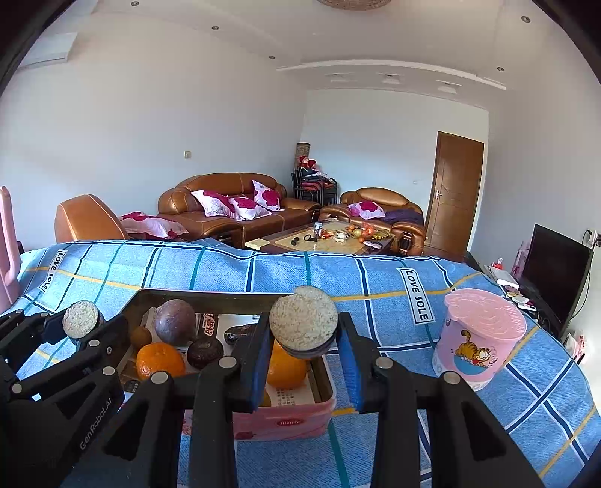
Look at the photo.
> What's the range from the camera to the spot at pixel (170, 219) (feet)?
Roughly 6.2 feet from the viewpoint.
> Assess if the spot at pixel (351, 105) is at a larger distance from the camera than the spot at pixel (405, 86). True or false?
true
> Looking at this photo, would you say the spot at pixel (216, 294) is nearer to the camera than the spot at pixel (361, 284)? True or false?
true
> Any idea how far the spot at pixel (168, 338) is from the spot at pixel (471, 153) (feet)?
They're about 15.0 feet apart.
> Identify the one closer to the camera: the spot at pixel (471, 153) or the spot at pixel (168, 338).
Looks like the spot at pixel (168, 338).
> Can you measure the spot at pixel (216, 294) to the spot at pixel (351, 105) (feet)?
About 15.1 feet.
